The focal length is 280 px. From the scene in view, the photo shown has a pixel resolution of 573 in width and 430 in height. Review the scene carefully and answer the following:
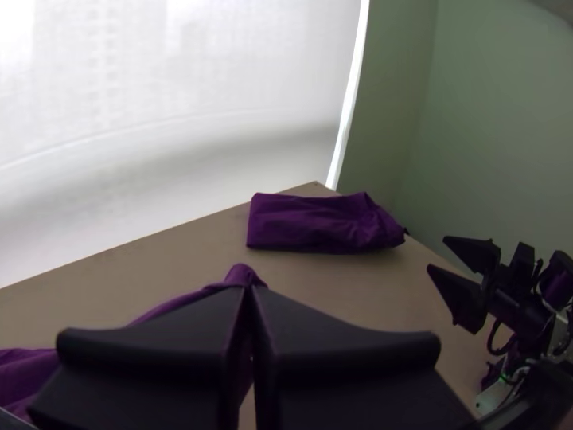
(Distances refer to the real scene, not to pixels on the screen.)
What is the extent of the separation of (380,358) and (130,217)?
62.7 cm

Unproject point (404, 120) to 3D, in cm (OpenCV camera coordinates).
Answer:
(68.3, -52.7, 139.3)

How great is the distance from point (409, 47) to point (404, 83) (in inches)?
7.77

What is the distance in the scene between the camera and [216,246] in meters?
0.52

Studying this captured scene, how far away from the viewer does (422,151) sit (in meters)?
1.63

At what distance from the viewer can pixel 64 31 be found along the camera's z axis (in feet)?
0.86

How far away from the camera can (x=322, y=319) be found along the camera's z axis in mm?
63

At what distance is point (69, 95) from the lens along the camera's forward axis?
335mm

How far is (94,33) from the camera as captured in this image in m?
0.31

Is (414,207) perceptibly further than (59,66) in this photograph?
Yes

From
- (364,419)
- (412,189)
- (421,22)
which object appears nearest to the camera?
(364,419)

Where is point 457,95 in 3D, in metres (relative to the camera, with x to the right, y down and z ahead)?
(1.067, -0.711, 1.323)

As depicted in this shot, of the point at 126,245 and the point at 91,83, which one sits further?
the point at 126,245

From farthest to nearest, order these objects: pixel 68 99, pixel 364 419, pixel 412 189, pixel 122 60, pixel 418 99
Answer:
pixel 412 189 → pixel 418 99 → pixel 122 60 → pixel 68 99 → pixel 364 419

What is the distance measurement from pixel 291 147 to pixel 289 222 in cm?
38.7

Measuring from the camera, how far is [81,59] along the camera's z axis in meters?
0.32

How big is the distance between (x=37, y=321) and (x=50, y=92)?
1.281 feet

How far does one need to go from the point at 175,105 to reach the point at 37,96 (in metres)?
0.29

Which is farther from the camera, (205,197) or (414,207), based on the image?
(414,207)

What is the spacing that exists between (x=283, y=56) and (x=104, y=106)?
469 millimetres

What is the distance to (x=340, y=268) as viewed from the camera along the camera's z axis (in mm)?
522

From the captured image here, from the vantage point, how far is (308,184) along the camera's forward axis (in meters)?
0.81

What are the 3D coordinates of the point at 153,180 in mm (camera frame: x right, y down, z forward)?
(-292, -79, 556)
